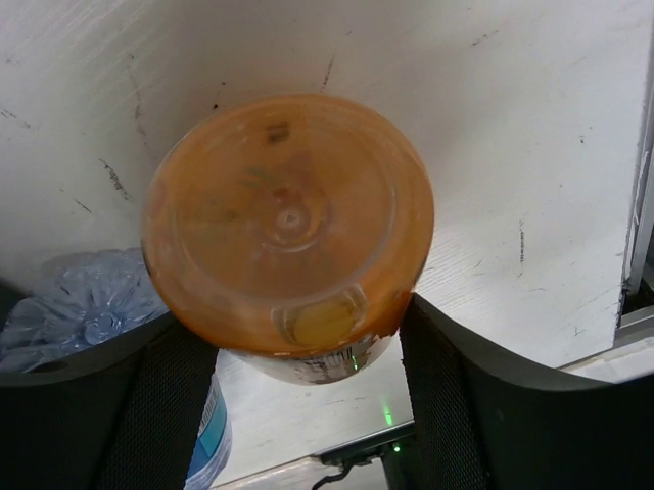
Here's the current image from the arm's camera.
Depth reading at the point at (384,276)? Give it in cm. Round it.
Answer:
10 centimeters
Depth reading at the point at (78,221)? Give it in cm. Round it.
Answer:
14 centimeters
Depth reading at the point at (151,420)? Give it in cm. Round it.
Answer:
9 centimeters
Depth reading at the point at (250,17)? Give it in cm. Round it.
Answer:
10 centimeters
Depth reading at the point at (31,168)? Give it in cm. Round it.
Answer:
12 centimeters
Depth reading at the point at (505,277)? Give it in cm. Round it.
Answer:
23 centimeters
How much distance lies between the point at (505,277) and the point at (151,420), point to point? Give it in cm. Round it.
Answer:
20 centimeters
